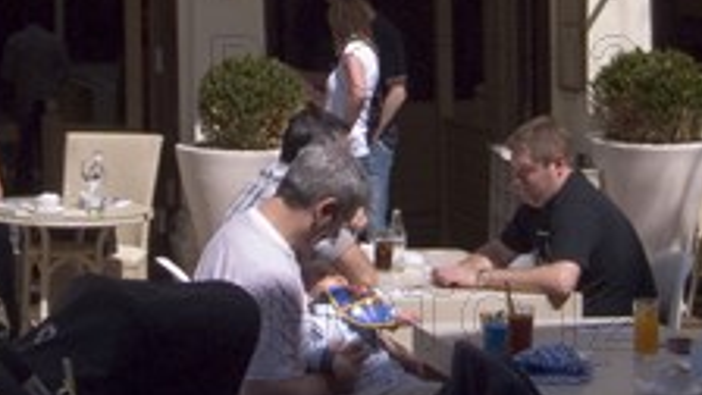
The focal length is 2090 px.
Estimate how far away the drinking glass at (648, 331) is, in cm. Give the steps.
Opposite edges: (647, 299), (647, 357)
True size ≈ 17.1 cm
Size in the image = 357 - 299 = 58 px
Depth = focal length * true size / size in the image = 2090 * 17.1 / 58 = 616.2 cm
